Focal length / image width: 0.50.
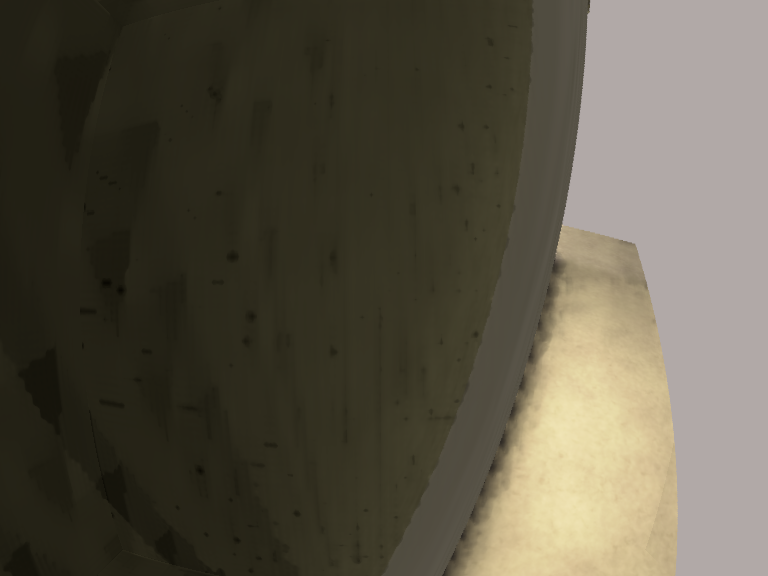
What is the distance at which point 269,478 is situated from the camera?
149 mm

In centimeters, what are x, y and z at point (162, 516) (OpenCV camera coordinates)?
(-7.1, 7.4, 9.5)

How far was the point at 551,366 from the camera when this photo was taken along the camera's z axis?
2491 millimetres

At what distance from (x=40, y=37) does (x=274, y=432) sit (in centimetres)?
15.0

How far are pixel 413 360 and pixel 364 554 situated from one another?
228 millimetres

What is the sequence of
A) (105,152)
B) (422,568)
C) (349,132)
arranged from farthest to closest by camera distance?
(349,132) → (105,152) → (422,568)

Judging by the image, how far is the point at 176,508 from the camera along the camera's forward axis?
0.330ft

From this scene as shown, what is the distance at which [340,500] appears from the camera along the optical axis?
23.1 centimetres

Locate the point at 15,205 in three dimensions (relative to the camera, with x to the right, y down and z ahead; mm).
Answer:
(-68, -15, 47)

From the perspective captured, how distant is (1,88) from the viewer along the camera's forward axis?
1.46 inches

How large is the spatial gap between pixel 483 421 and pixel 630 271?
15.556 ft

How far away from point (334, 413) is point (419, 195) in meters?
0.130

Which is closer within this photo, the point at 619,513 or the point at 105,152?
the point at 105,152

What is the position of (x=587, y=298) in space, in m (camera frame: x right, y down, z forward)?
(1.916, 0.099, 3.300)

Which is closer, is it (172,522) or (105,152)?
(105,152)

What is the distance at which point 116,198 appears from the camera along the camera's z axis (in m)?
0.068

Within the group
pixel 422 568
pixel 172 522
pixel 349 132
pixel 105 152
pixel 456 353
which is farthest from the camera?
pixel 456 353

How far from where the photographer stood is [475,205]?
348 mm

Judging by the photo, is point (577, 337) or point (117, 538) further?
point (577, 337)

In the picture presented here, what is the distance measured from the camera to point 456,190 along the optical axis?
28.3cm

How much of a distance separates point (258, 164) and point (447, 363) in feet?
1.132

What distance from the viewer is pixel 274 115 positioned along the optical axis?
0.340ft

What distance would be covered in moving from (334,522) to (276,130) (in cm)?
24.4
